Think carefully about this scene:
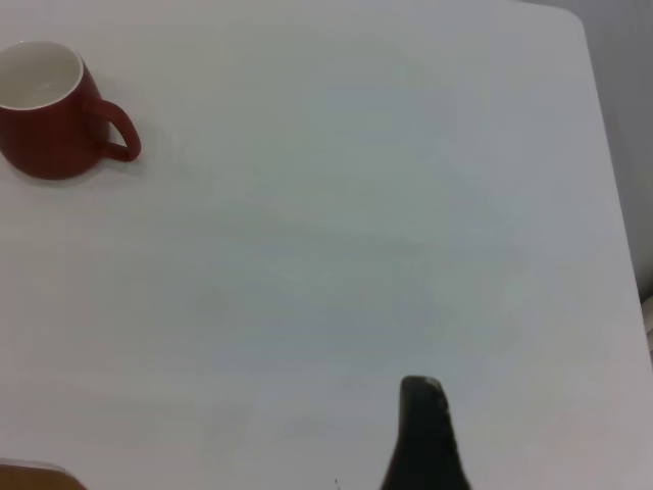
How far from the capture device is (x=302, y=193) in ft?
1.866

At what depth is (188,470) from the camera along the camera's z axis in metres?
0.440

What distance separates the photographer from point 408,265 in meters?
0.538

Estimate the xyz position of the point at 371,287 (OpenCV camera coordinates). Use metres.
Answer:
(0.043, 0.031, 0.525)

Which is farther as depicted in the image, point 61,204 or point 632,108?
point 632,108

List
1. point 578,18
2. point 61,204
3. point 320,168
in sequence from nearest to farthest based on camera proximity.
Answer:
point 61,204
point 320,168
point 578,18

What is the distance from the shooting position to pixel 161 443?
44.8 centimetres

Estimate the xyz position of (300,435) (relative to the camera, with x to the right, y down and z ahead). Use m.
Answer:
(-0.015, 0.136, 0.458)

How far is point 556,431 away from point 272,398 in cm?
21.6

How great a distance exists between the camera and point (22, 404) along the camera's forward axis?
1.490ft

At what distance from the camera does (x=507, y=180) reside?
59.5 centimetres

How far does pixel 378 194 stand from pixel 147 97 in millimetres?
246

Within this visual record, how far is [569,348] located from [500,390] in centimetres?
7.3

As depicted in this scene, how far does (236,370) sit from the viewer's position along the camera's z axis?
47.9 centimetres

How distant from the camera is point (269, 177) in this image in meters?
0.575

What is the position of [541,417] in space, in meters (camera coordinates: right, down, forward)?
(0.169, 0.128, 0.480)

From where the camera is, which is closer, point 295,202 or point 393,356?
point 393,356

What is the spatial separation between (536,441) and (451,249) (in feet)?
0.563

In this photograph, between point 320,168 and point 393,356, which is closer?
point 393,356

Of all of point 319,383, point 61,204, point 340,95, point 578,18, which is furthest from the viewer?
point 578,18

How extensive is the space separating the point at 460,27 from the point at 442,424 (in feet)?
2.205

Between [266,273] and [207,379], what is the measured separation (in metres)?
0.102

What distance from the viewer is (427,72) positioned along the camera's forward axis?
660mm
